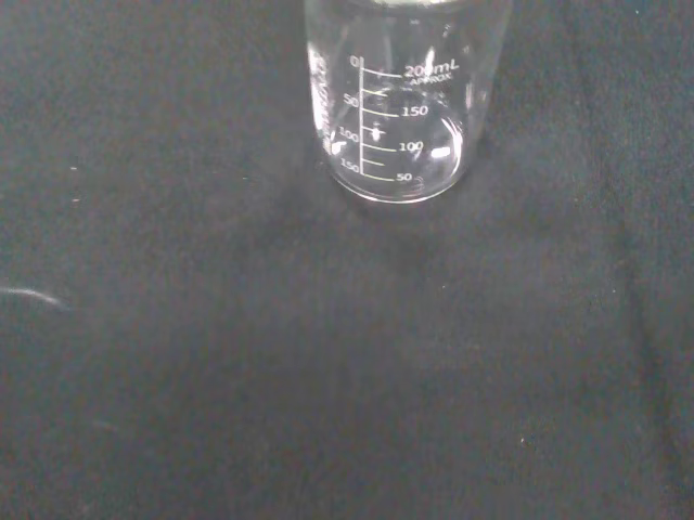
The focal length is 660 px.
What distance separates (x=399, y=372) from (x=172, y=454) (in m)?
0.079

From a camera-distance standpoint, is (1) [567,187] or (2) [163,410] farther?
(1) [567,187]

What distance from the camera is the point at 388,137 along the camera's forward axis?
23.4 cm

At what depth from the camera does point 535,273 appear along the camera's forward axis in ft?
0.796

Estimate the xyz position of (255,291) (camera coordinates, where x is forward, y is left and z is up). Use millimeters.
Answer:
(242, 35, -11)

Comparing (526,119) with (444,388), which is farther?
(526,119)

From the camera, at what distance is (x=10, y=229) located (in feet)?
0.849

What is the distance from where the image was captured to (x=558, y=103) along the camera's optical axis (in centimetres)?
28.2

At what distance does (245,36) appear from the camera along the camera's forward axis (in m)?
0.306

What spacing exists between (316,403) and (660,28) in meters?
0.229

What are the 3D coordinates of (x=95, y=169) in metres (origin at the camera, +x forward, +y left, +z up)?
(0.272, 0.103, 0.037)

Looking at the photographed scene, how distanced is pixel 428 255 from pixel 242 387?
0.083 metres

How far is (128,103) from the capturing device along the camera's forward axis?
0.289m

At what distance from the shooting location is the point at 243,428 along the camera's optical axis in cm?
21.8

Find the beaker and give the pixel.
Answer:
(400, 103)

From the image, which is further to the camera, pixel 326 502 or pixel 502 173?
pixel 502 173

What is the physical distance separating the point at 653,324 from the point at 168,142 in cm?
20.0

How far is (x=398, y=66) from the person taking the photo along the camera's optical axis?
8.15 inches
